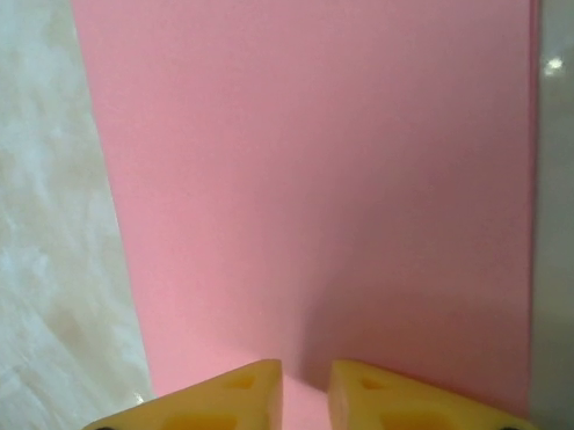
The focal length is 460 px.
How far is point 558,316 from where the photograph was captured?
6.3cm

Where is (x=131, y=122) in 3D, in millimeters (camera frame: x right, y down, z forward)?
(-36, -22, 107)

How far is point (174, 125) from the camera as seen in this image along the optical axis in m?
0.099

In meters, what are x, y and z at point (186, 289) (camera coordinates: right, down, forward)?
(-0.025, 0.018, 0.114)

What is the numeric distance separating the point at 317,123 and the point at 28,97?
0.098 metres

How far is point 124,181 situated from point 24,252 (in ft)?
0.248

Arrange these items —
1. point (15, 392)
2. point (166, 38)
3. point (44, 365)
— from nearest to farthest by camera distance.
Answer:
1. point (166, 38)
2. point (44, 365)
3. point (15, 392)

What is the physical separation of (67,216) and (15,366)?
0.366 ft

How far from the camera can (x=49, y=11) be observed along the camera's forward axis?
0.375ft

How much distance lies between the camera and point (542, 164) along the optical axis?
5.9cm

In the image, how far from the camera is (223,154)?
0.305ft

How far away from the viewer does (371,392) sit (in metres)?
0.074

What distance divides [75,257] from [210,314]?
0.191 ft

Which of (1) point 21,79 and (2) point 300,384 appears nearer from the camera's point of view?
(2) point 300,384

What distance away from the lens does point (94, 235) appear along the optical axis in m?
0.133

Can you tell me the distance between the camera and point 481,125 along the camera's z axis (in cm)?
6.2

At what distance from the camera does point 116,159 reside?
11.5 centimetres

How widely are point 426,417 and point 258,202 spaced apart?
48 mm

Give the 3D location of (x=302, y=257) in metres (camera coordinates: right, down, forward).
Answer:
(0.003, 0.008, 0.088)

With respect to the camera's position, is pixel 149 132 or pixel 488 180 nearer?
pixel 488 180

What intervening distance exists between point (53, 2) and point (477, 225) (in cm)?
11.0

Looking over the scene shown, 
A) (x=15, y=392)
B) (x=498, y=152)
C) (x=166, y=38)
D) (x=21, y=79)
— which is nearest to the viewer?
(x=498, y=152)

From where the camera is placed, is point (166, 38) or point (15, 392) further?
point (15, 392)
